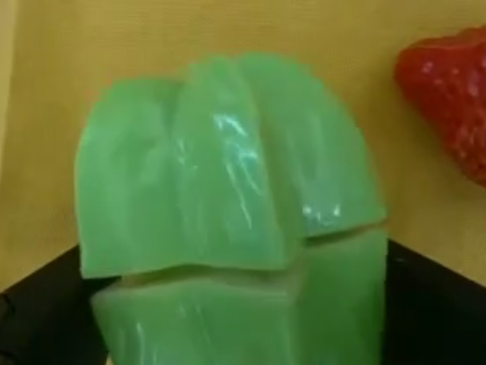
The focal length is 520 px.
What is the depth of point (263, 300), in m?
0.073
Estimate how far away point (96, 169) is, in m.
0.081
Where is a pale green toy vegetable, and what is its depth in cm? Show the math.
Pixel: (227, 239)
Endpoints: (80, 250), (386, 250)
Size in the image = 386 - 80 = 306 px
Real size ≈ 4.8 cm
Depth = focal length * real size / size in the image = 520 * 4.8 / 306 = 8.2 cm
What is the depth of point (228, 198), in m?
0.075
